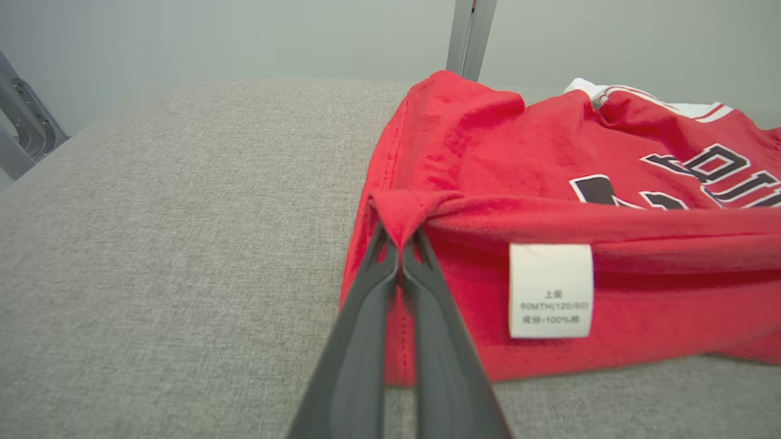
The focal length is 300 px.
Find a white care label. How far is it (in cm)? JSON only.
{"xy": [551, 267], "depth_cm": 10.2}
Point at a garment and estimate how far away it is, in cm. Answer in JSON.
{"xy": [500, 171], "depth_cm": 19.4}
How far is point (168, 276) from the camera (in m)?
0.145
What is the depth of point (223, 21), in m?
0.559
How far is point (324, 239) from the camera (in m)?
0.162
